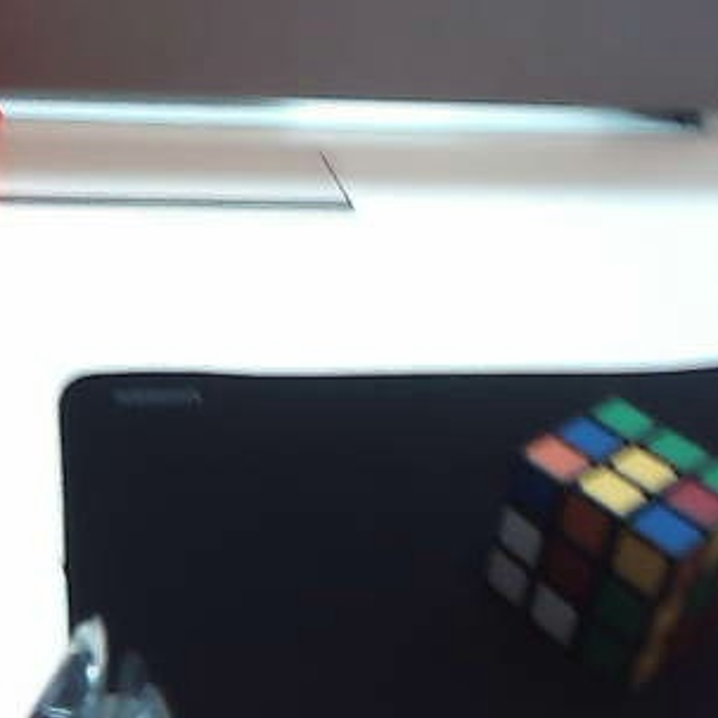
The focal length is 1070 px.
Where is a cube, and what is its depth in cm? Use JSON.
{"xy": [629, 527], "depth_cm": 32.1}
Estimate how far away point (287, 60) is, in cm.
72.4
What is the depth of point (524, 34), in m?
0.74
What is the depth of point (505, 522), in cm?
35.8
